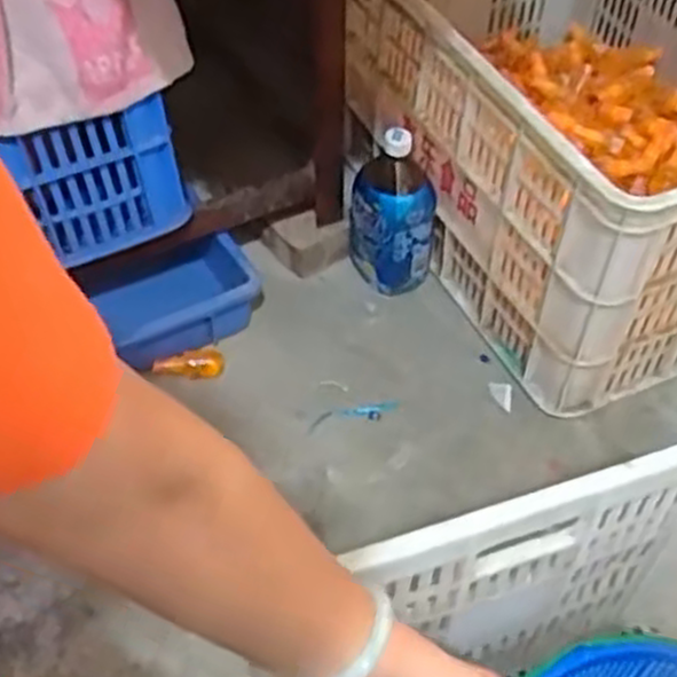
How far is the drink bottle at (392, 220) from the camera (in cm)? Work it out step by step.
Endpoints: (394, 125), (394, 296)
Physical span ≈ 20.2 cm
Span in the image = 296 - 125 = 171 px
Focal length ≈ 880 px
Distance from the camera = focal length · physical span / span in the image = 880 · 20.2 / 171 = 104.0 cm
